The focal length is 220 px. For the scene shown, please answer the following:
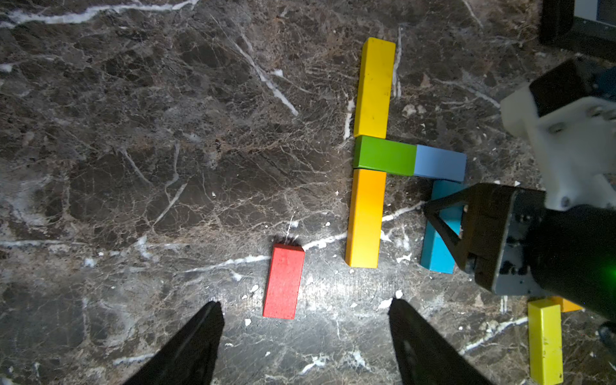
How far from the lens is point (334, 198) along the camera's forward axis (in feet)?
0.73

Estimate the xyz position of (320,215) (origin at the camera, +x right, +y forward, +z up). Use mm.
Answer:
(19, 221, -27)

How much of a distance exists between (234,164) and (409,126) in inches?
7.46

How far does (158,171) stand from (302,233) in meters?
0.14

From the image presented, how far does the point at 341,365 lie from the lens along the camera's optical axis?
8.90 inches

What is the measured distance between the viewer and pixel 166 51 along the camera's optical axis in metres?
0.20

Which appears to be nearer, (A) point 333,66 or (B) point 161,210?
(B) point 161,210

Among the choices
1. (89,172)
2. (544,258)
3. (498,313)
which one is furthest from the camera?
(498,313)

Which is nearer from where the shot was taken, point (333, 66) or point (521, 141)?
point (333, 66)

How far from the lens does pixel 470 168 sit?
24.9 centimetres

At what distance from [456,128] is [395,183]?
0.311 feet

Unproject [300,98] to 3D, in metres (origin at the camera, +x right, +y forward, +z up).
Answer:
(-0.002, 0.216, 0.082)

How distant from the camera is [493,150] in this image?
0.833 feet

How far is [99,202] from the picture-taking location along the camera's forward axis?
188 mm

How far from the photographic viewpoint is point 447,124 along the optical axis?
24.4cm

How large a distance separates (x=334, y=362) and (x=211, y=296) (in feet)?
0.47

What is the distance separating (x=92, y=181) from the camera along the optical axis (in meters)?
0.19

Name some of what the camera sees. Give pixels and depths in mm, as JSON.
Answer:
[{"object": "orange-yellow bar", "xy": [364, 218], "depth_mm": 213}, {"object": "green block", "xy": [382, 155], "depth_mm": 214}, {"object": "yellow bar", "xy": [375, 86], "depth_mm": 213}, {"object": "red block", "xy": [284, 282], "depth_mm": 200}]
